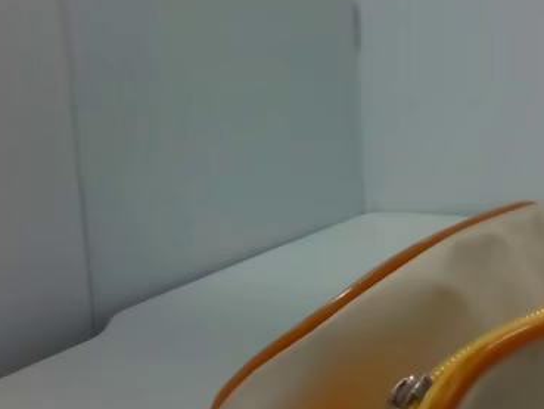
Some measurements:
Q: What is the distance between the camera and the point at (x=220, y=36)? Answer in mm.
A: approx. 757 millimetres
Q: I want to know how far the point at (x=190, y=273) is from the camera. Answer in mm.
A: approx. 737 millimetres
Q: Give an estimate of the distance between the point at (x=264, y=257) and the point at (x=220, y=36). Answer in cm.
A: approx. 20.1 centimetres
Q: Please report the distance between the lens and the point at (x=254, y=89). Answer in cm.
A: approx. 80.4 centimetres
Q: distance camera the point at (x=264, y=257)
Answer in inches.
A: approx. 31.8 inches
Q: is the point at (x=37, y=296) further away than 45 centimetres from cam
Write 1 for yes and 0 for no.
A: 1
